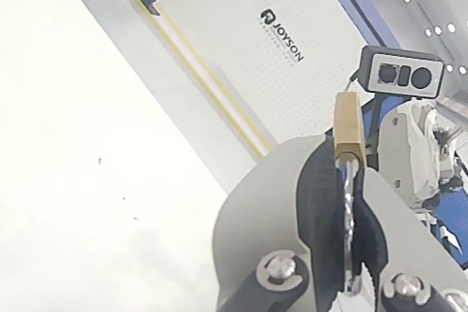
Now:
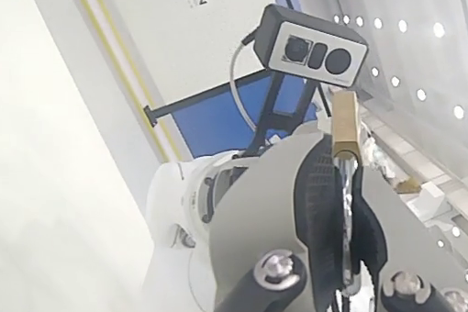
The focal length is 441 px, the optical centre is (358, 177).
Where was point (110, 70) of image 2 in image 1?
[238, 138]
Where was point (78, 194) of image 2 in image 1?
hidden
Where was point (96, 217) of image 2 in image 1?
hidden
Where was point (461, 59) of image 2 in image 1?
out of view
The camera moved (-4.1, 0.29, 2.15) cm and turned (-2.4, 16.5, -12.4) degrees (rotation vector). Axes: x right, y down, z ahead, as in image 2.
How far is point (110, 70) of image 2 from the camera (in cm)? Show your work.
In image 1: (238, 138)
Lens distortion: too large to triangulate
Depth by eye ≈ 263.3 cm
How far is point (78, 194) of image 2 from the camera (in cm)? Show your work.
In image 1: hidden, so can't triangulate
Depth by eye ≈ 46.8 cm
